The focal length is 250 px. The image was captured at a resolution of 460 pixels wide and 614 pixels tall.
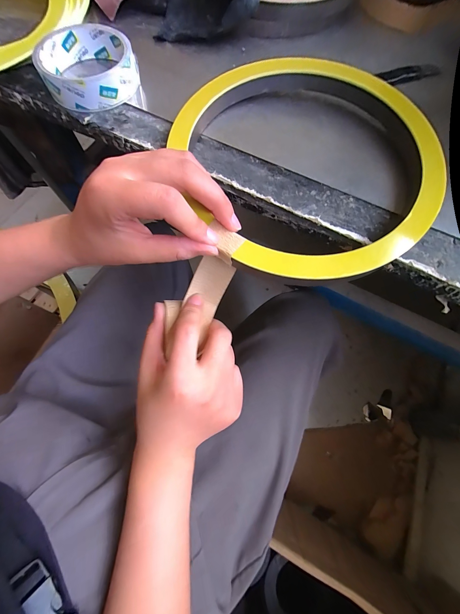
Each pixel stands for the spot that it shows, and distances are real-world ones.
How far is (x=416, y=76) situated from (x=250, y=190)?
25.0cm

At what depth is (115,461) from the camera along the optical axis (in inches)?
10.01

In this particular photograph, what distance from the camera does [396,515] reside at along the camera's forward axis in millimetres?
760

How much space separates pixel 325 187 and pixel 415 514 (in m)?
1.03

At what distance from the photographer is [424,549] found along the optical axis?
2.288 feet

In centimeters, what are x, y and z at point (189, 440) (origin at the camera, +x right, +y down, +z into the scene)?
(-3.4, 11.4, 21.2)

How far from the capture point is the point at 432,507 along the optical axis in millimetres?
730

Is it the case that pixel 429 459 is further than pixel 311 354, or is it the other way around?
pixel 429 459

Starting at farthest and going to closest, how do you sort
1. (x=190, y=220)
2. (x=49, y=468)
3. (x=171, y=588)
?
(x=49, y=468)
(x=171, y=588)
(x=190, y=220)

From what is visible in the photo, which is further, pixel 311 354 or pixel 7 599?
pixel 311 354

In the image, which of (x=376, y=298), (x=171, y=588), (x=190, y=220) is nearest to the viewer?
(x=190, y=220)

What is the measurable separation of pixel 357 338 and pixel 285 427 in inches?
33.44

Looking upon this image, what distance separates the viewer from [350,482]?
2.590 feet

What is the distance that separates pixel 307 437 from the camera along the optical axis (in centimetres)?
86.8

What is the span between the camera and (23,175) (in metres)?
0.57

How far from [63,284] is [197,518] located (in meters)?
0.88

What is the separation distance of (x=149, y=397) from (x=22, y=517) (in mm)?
142

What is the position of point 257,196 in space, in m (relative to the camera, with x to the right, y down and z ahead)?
(0.024, -0.097, 0.218)

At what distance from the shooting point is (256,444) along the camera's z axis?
0.955 ft

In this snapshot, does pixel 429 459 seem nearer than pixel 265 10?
No

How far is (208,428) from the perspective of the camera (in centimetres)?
20.9

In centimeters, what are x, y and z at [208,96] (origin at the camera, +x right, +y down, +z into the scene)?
(-1.9, -19.3, 22.9)

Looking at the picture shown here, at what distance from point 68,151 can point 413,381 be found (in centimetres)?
118.6
